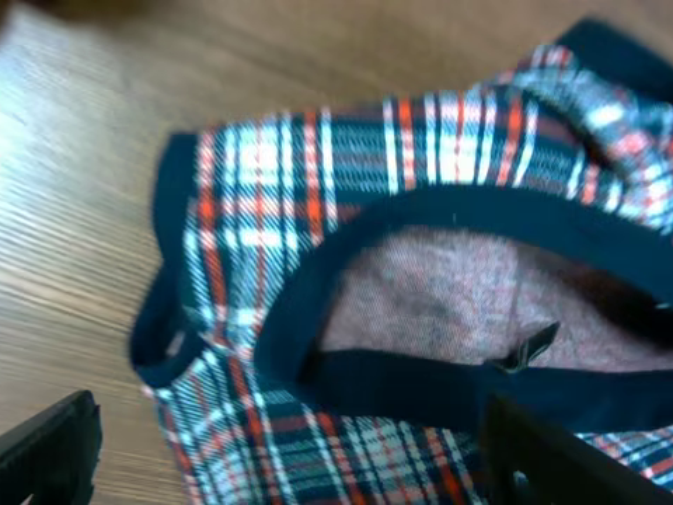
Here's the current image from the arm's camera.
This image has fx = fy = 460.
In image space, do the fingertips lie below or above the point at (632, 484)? above
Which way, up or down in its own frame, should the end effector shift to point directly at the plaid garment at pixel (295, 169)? up
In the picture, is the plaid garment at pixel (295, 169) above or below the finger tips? above
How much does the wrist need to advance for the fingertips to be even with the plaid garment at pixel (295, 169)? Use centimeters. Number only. 9.3
